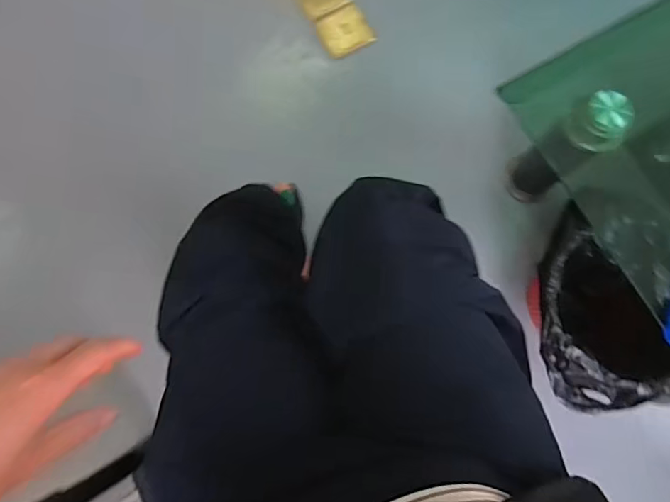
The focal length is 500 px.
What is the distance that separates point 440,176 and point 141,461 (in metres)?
0.920

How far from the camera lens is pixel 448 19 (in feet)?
3.797

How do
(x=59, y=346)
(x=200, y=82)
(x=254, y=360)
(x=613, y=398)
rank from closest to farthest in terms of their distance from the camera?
(x=59, y=346)
(x=254, y=360)
(x=613, y=398)
(x=200, y=82)

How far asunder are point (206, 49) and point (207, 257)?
24.02 inches

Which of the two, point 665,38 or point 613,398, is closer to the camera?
point 613,398

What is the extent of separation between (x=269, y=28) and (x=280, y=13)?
0.148 feet

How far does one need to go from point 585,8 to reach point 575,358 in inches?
33.45

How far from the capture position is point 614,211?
31.51 inches

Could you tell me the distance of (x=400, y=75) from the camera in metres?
1.197

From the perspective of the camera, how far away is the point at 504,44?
115.0cm

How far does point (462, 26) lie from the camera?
1157mm

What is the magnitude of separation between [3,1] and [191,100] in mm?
541

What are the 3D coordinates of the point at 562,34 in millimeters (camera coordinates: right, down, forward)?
(553, -529, 1118)

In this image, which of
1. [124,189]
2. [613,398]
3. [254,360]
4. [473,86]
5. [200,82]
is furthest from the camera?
[473,86]

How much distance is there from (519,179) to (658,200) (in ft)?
1.000

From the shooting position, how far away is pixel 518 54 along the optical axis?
1.145 metres

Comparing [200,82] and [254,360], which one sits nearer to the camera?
[254,360]

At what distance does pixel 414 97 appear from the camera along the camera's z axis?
1214mm

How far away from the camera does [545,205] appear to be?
102.8 cm

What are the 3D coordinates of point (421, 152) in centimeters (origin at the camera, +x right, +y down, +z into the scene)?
(22.4, -25.7, 124.4)

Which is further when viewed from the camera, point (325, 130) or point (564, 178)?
point (325, 130)

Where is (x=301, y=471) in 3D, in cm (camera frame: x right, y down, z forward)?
(-3.1, 22.1, 54.4)

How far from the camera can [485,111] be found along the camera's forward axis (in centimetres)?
119.8
